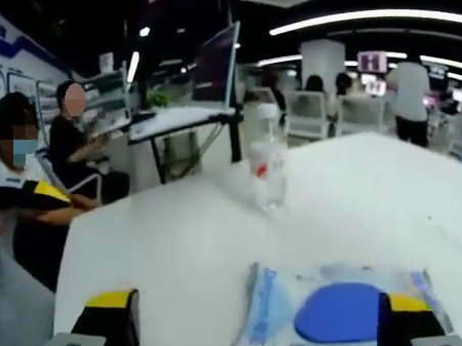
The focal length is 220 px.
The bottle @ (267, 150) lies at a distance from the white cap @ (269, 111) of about 0.06 m.
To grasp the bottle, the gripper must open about 0.06 m.
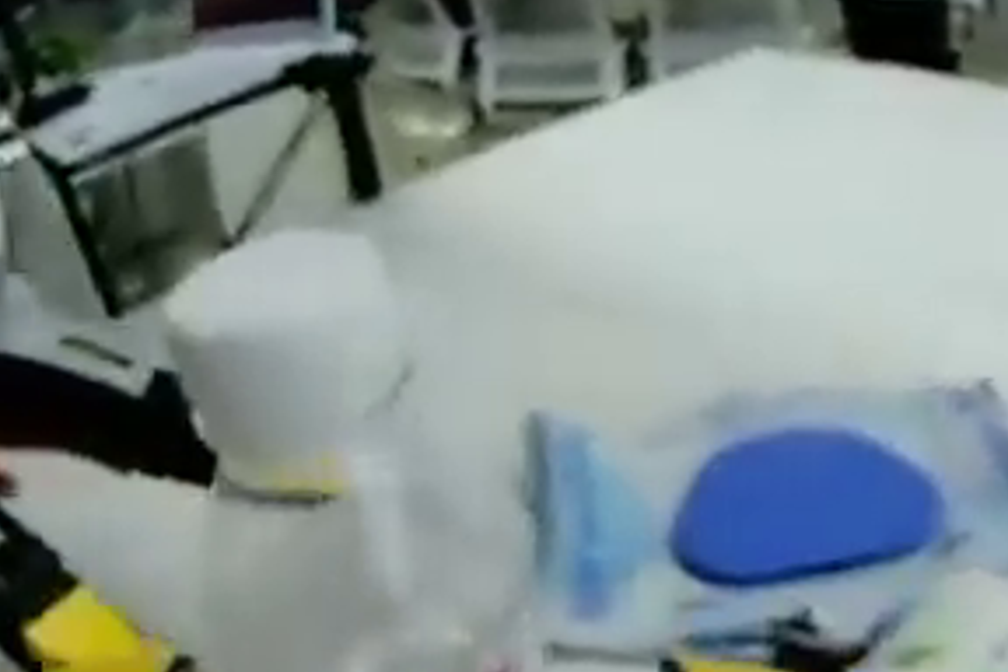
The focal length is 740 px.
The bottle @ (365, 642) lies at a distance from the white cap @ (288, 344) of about 0.05 m.
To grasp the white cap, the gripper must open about 0.03 m.
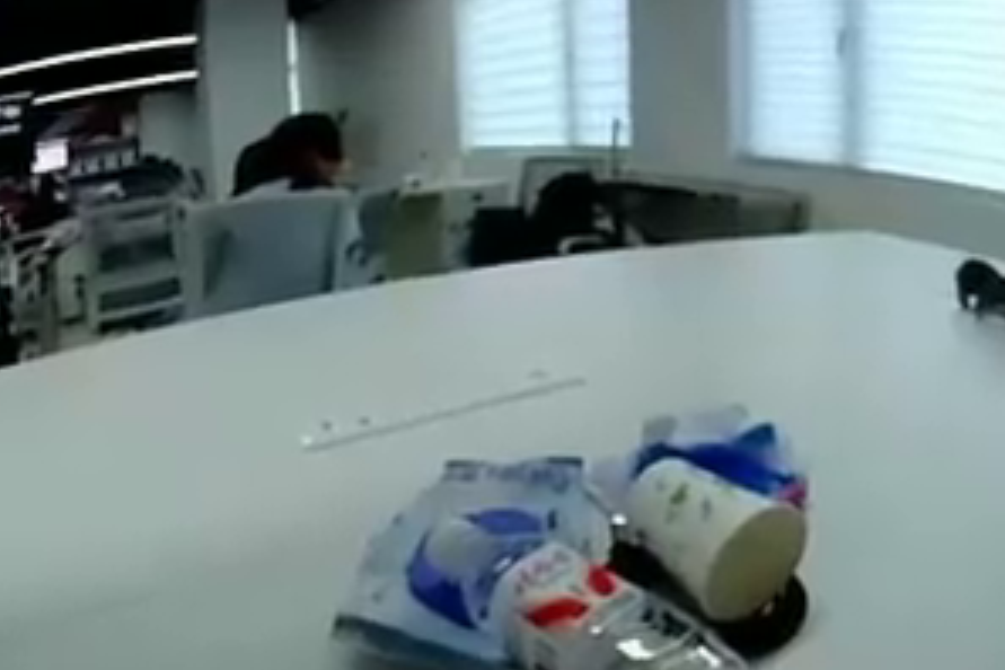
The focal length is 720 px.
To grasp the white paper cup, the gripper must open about 0.06 m.
